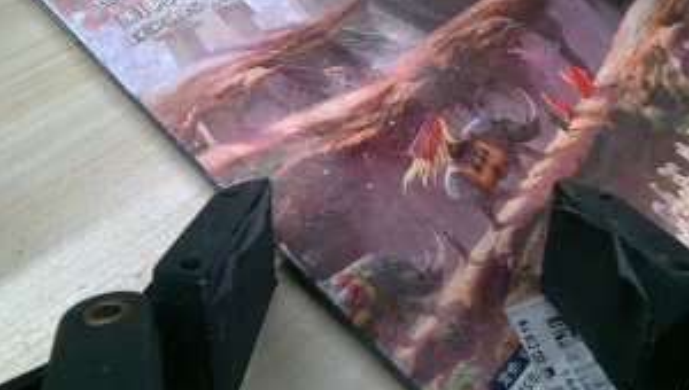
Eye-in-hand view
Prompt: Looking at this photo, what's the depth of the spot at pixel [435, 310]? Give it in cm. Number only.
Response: 9.9

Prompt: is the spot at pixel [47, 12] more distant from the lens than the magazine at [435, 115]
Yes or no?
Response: Yes.

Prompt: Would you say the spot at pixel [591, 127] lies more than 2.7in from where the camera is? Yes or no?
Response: Yes.

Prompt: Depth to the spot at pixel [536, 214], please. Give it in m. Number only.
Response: 0.111

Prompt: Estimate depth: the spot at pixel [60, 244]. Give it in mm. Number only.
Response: 109

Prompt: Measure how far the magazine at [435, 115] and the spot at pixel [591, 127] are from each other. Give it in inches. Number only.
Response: 1.6

